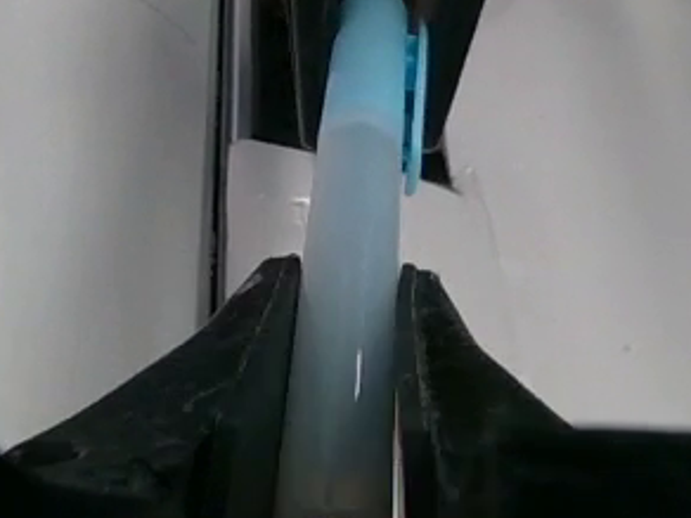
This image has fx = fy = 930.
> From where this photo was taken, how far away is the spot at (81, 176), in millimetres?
The camera is 414 millimetres from the spot at (81, 176).
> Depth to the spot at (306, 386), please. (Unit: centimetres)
The depth is 11.9 centimetres.
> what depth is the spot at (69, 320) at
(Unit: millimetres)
Maybe 379 millimetres.
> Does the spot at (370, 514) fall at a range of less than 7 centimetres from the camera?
no
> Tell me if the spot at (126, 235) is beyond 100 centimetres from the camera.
no
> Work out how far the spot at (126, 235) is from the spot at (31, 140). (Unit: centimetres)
Straight line: 6.0 centimetres.
